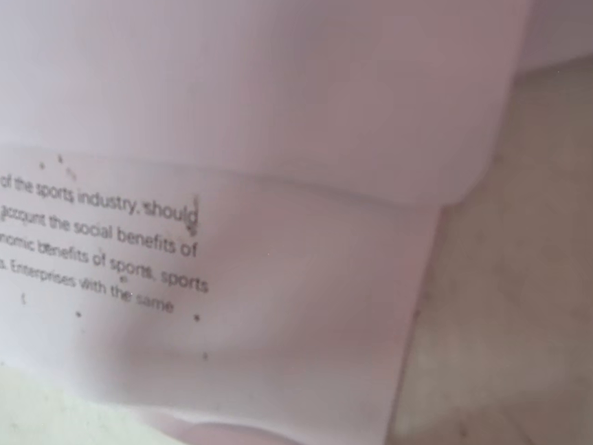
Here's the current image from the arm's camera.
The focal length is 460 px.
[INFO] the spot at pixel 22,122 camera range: 80 mm
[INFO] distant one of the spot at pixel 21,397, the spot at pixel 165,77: the spot at pixel 21,397
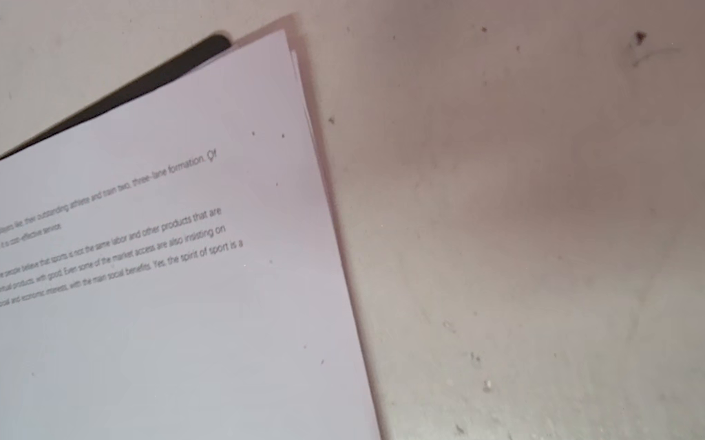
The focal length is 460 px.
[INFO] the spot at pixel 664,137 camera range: 133 mm
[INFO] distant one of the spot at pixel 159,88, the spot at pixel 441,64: the spot at pixel 159,88
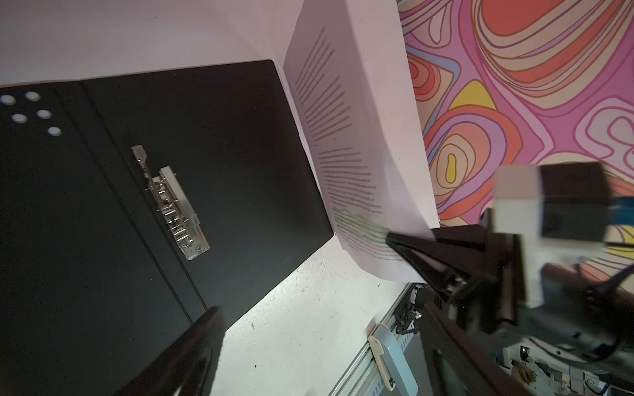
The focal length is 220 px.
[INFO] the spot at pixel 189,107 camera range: 278 mm
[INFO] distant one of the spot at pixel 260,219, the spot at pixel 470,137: the spot at pixel 470,137
